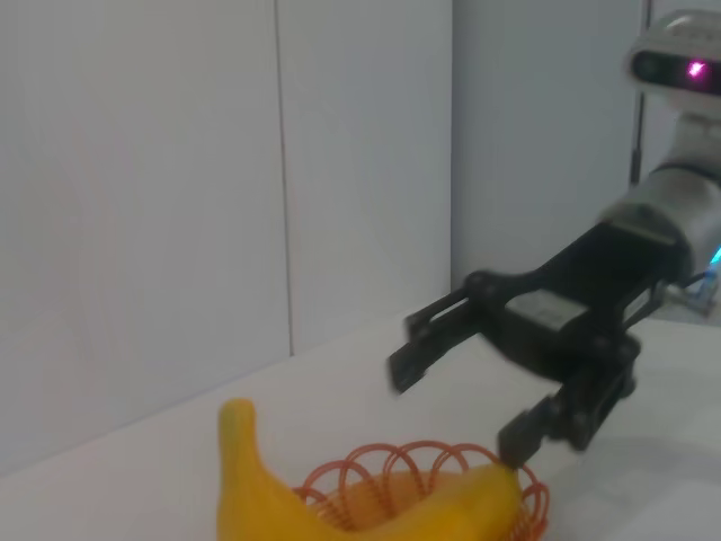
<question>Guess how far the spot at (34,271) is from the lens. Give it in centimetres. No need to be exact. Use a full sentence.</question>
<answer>The spot at (34,271) sits 47 centimetres from the camera.</answer>
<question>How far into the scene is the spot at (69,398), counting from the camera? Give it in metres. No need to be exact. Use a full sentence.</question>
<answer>In this image, the depth of the spot at (69,398) is roughly 0.51 metres.</answer>
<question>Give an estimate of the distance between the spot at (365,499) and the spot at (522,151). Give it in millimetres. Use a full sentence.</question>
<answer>The spot at (365,499) and the spot at (522,151) are 633 millimetres apart.</answer>
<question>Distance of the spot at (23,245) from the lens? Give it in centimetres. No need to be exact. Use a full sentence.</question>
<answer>The range from the camera to the spot at (23,245) is 46 centimetres.</answer>
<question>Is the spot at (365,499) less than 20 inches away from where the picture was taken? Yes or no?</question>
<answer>yes</answer>
